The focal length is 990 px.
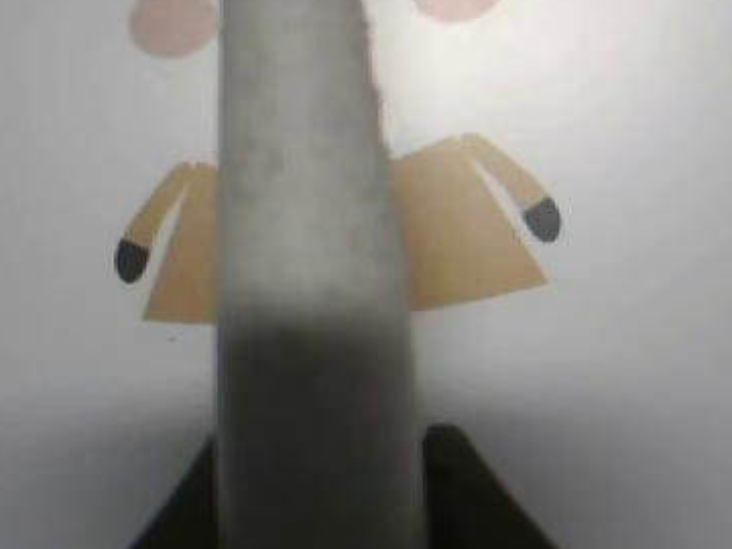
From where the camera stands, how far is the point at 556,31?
144 millimetres

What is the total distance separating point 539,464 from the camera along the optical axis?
0.484 ft

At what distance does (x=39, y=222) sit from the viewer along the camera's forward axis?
0.154 m

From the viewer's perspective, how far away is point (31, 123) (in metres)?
0.153

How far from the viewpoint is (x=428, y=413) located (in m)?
0.149

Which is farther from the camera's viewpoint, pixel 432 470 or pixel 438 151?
pixel 438 151

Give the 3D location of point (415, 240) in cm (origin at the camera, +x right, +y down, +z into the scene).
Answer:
(0.7, -0.5, 14.8)

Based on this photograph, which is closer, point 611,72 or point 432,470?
point 432,470

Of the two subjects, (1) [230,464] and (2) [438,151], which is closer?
(1) [230,464]

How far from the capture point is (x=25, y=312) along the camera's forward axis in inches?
6.09

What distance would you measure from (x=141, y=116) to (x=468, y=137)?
4.9 centimetres

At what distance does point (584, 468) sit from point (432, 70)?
0.063 metres

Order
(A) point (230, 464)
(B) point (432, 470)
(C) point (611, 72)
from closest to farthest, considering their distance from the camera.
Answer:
(A) point (230, 464), (B) point (432, 470), (C) point (611, 72)

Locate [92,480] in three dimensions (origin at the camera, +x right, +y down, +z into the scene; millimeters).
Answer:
(-43, 32, 155)

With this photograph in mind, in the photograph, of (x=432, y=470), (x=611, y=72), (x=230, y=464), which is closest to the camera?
(x=230, y=464)

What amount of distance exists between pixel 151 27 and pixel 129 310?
0.043m

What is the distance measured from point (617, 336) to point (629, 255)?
0.012 m

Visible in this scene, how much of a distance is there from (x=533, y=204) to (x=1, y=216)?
0.267ft

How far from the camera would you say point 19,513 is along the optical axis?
15.6 cm

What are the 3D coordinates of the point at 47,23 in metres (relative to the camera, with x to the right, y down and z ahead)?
(-0.048, -0.038, 0.152)

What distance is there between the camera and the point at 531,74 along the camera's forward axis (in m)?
0.145

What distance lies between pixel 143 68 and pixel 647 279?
0.265 ft

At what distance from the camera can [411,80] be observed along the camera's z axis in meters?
0.147
